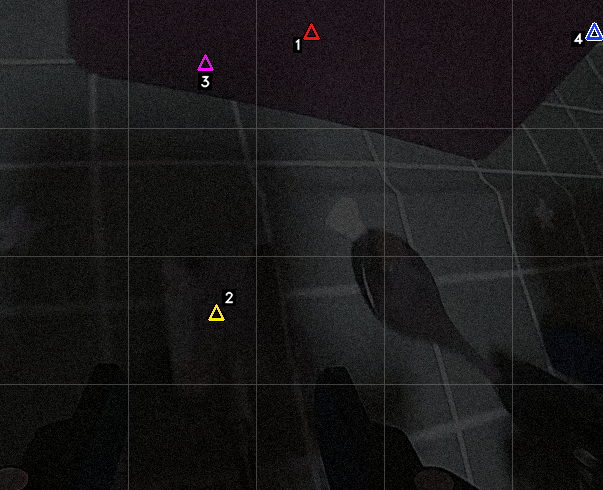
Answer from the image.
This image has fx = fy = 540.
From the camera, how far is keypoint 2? 14.2 cm
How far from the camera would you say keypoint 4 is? 15.4 cm
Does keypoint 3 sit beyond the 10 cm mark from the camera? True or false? true
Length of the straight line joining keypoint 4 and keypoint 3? 13.6 cm
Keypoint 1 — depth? 16.0 cm
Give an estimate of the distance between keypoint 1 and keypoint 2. 9.1 cm
